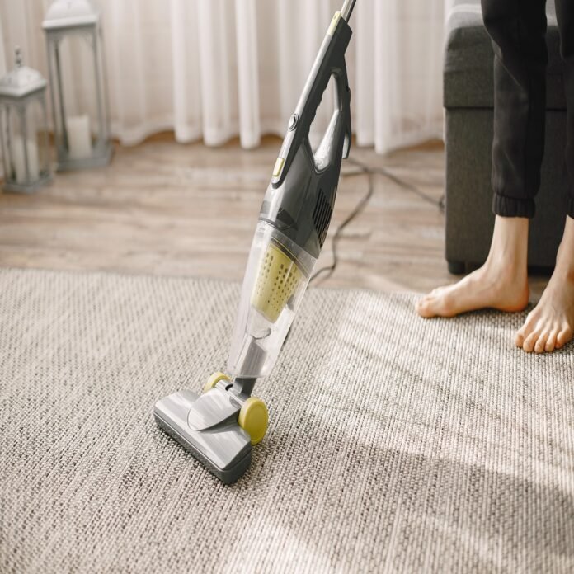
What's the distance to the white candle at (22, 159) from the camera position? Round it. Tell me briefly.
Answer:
Somewhere near 3.9 metres.
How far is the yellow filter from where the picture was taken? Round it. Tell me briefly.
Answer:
Depth: 2.6 metres.
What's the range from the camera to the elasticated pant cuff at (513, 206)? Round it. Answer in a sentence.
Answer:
It's 3.0 metres away.
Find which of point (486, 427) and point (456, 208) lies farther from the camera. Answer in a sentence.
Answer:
Point (456, 208) is further away.
